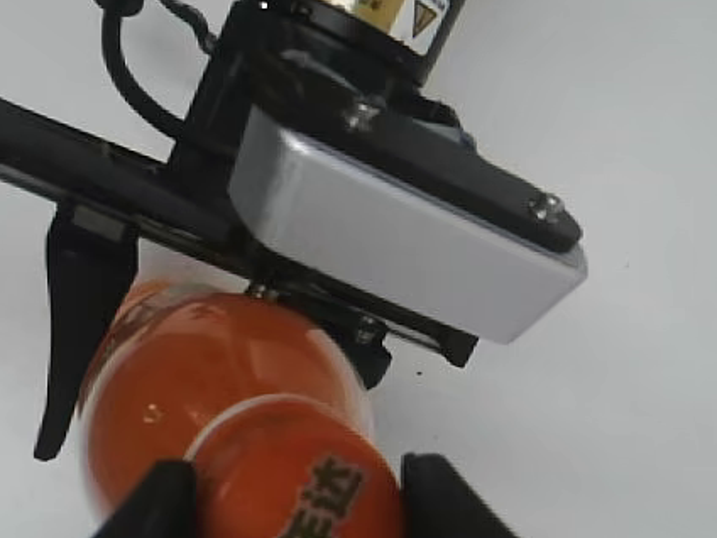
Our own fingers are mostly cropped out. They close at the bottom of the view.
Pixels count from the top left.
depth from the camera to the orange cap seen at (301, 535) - 112 mm.
